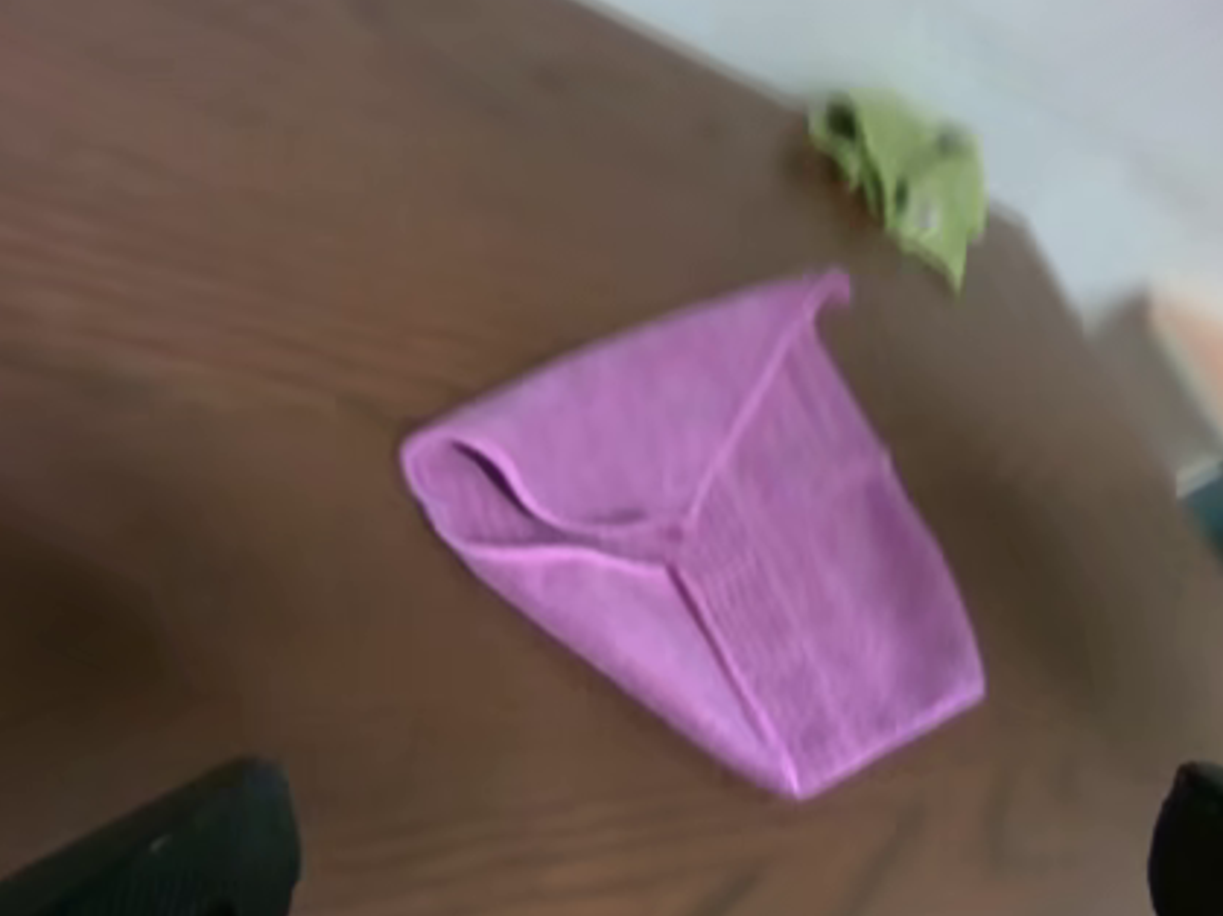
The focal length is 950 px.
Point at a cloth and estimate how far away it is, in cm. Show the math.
Pixel: (661, 491)
Opposite edges: (612, 340), (777, 789)
Apparent size = √((777 - 612)² + (789 - 340)²) = 478 px
Real size ≈ 21.0 cm
Distance = focal length · real size / apparent size = 950 · 21.0 / 478 = 41.7 cm
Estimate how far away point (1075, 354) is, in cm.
93.8
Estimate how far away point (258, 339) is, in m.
0.320
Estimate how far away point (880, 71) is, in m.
0.789
